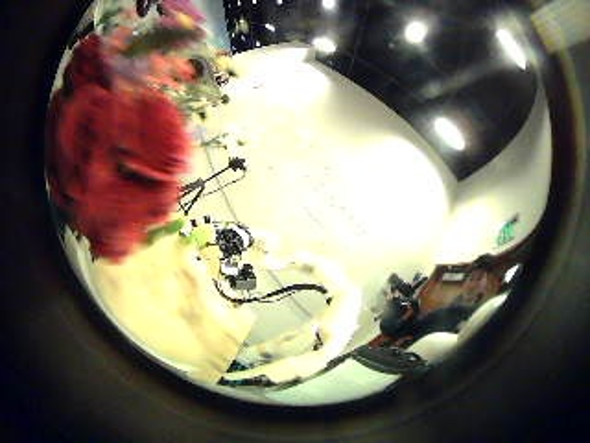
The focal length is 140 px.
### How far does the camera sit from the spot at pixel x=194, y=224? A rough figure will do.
31 cm

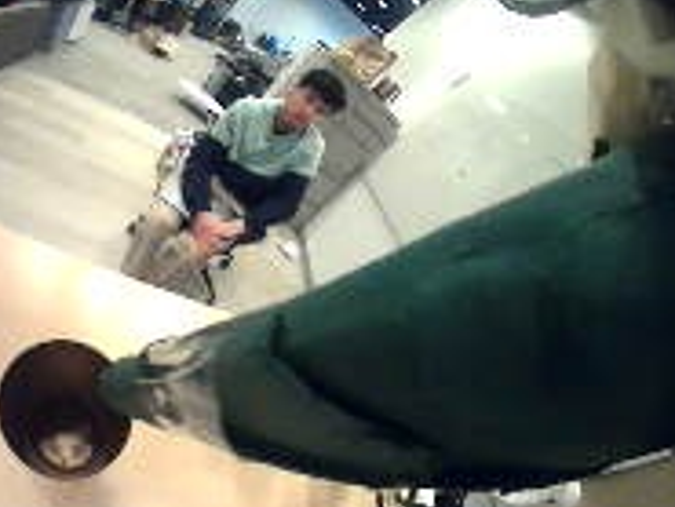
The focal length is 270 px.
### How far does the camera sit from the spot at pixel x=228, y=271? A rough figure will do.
165 cm

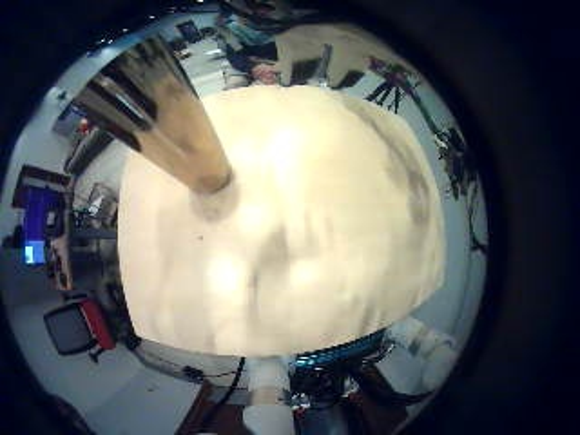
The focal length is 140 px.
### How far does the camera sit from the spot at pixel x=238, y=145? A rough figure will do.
28 cm

